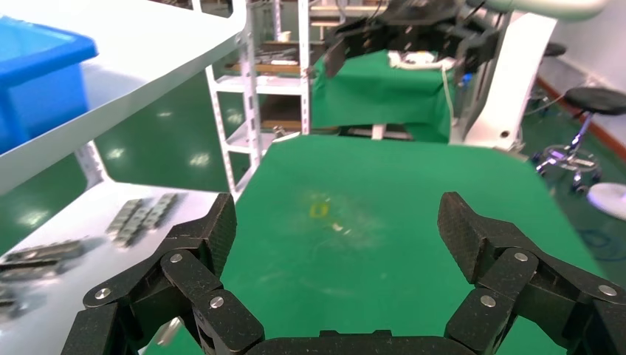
Quick one: depth of the spot at (501, 179), in millimeters? Use a full sentence.
Answer:
The spot at (501, 179) appears at a camera distance of 651mm.
Quick one: depth of the spot at (184, 119), in millimeters? Use a full sentence.
Answer:
The spot at (184, 119) appears at a camera distance of 2715mm.
Quick one: depth of the spot at (383, 203), in millimeters? Use a full sentence.
Answer:
The spot at (383, 203) appears at a camera distance of 588mm.
Quick one: depth of the spot at (143, 179), in millimeters? Use a full sentence.
Answer:
The spot at (143, 179) appears at a camera distance of 2008mm.
Quick one: depth of the spot at (484, 194), in millimeters? Use a full sentence.
Answer:
The spot at (484, 194) appears at a camera distance of 611mm.
